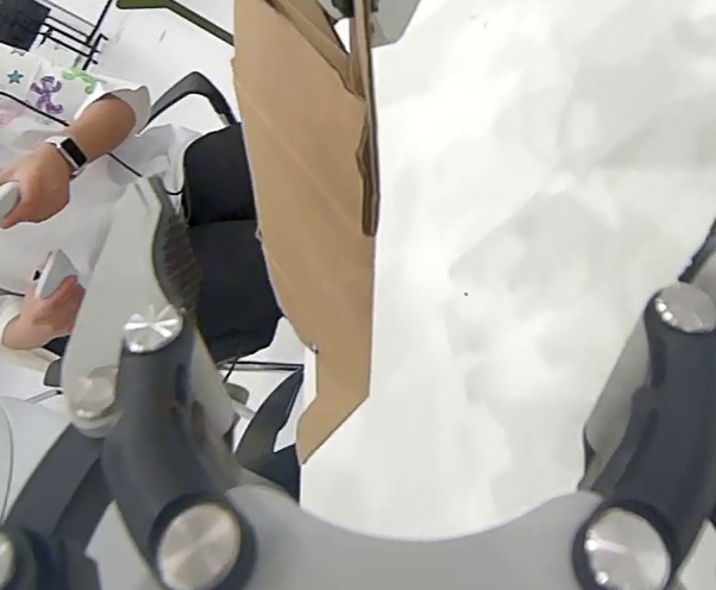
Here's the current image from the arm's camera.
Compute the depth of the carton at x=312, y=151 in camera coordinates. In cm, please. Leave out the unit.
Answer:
15.4
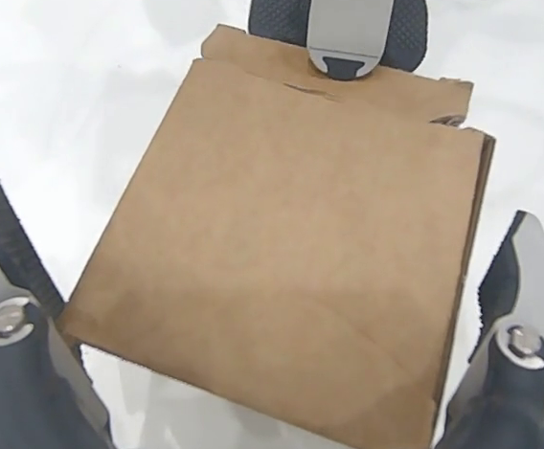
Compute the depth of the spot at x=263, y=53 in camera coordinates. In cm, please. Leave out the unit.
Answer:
14.1
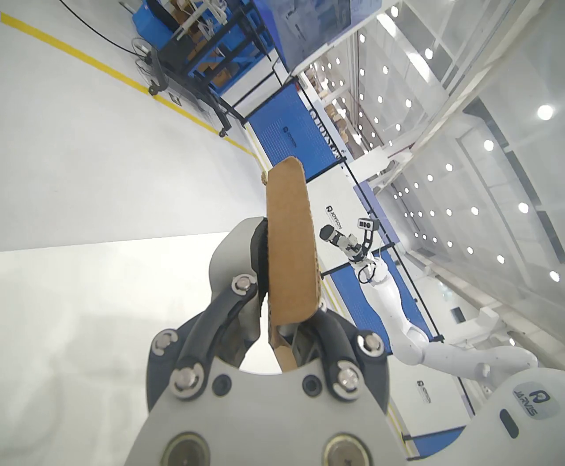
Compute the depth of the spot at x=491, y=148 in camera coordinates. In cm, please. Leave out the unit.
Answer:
353.0
